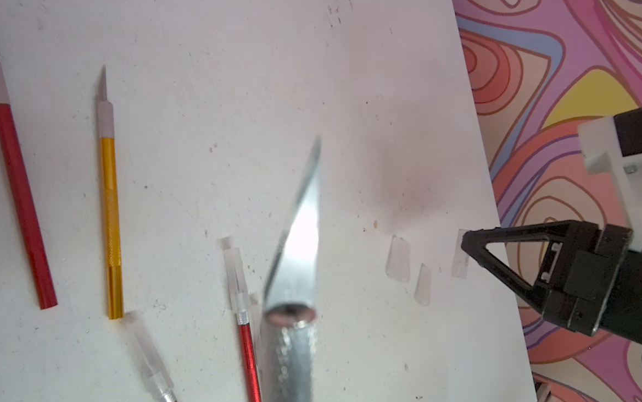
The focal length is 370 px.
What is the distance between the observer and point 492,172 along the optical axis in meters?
0.66

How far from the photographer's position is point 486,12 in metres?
0.64

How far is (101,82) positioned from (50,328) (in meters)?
0.13

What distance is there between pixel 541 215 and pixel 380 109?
0.36 meters

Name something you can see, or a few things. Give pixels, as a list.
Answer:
- yellow knife (288,370)

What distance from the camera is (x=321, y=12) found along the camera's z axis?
0.37m

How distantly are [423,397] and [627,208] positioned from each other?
0.23 m

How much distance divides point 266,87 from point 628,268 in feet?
0.93

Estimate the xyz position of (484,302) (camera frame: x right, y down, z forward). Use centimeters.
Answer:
(21.6, 12.8, 51.4)

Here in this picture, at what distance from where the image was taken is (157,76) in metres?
0.23

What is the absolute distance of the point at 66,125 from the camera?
185 mm

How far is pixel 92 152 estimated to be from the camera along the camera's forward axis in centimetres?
19.2

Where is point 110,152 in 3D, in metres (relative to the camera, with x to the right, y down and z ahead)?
(-0.117, -0.025, 0.194)

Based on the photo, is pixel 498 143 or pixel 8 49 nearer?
pixel 8 49

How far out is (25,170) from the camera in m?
0.17

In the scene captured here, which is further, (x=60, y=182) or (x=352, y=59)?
(x=352, y=59)

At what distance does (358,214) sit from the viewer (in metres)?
0.35

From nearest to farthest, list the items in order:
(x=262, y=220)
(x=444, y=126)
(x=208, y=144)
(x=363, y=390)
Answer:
(x=208, y=144), (x=262, y=220), (x=363, y=390), (x=444, y=126)
